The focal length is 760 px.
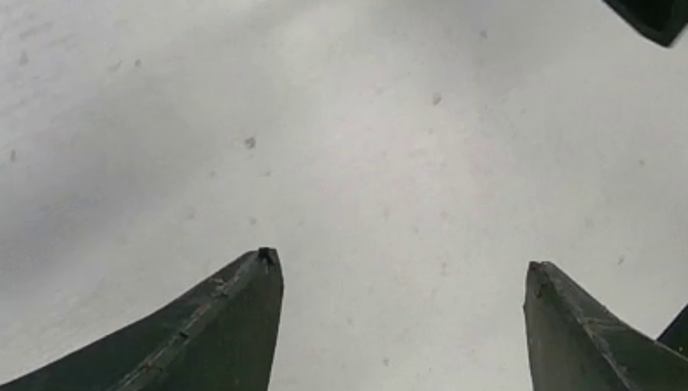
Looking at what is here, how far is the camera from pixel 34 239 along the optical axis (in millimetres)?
274

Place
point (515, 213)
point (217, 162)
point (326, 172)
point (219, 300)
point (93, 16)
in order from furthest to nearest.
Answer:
point (515, 213)
point (326, 172)
point (217, 162)
point (93, 16)
point (219, 300)

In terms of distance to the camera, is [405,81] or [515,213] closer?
[405,81]

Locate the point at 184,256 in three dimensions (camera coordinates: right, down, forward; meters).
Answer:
(-0.060, 0.023, 0.298)

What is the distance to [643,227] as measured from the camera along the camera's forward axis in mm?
421

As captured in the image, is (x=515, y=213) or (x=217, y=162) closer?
(x=217, y=162)

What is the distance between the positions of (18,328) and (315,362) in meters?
0.115

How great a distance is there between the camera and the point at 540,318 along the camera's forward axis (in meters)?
0.126

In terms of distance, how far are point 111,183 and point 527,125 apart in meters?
0.204

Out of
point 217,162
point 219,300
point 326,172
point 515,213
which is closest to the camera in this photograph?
point 219,300

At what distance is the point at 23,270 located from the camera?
0.273m

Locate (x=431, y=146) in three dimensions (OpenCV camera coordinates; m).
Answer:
(0.042, -0.023, 0.352)

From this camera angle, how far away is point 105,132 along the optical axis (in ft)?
0.936

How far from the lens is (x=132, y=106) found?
0.290 meters

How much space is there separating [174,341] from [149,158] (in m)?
0.200

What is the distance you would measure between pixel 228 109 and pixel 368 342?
0.118 m

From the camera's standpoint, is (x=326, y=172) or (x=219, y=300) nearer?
(x=219, y=300)

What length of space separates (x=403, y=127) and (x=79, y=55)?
0.454 feet

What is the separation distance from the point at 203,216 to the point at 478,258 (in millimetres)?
137

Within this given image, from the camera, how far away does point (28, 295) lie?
10.77 inches

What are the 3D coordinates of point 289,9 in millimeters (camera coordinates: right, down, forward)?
(-22, -77, 318)

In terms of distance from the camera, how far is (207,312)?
112 mm

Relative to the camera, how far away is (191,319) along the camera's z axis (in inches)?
4.30
